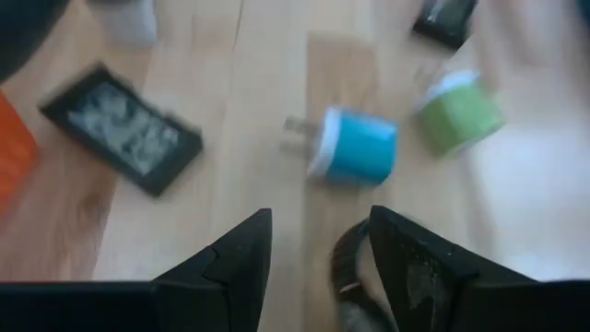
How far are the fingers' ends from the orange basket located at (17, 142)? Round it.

The Euclidean distance from the gripper fingertips to the orange basket is 13 cm.

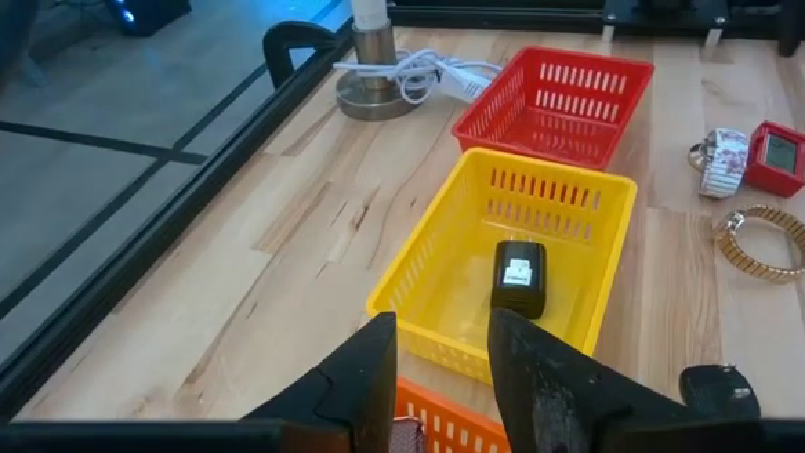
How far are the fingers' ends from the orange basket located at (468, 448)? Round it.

The Euclidean distance from the gripper fingertips to the orange basket located at (468, 448) is 12 cm.

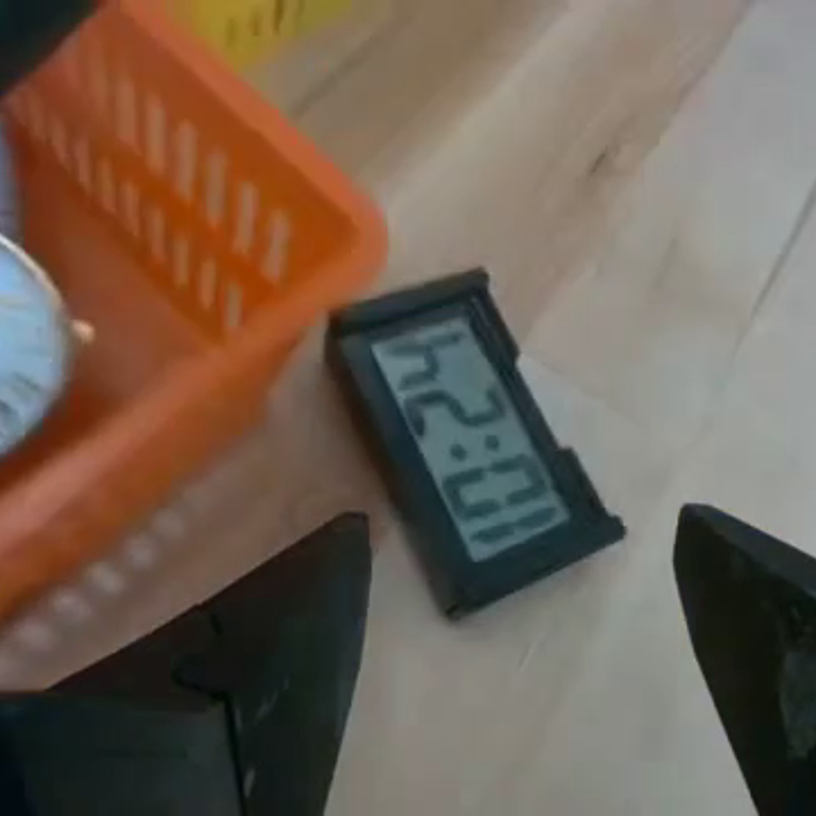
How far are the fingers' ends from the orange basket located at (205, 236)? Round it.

The Euclidean distance from the gripper fingertips to the orange basket is 7 cm.

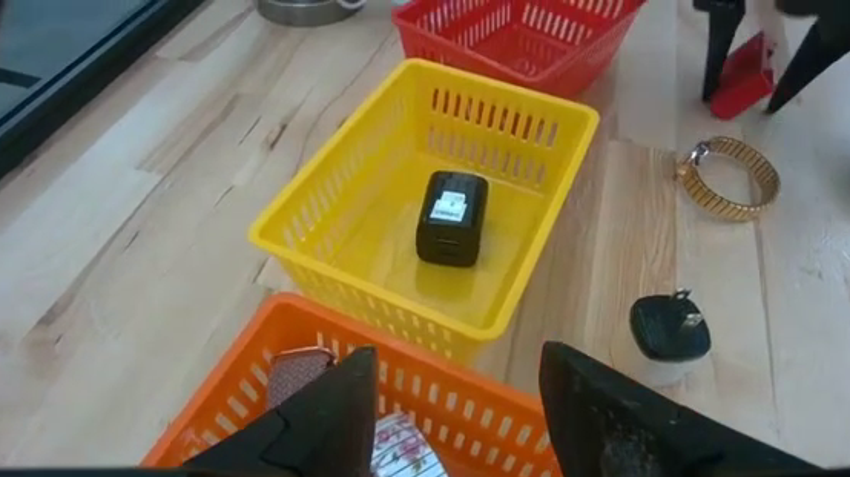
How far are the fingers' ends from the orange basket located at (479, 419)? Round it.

The Euclidean distance from the gripper fingertips to the orange basket located at (479, 419) is 8 cm.

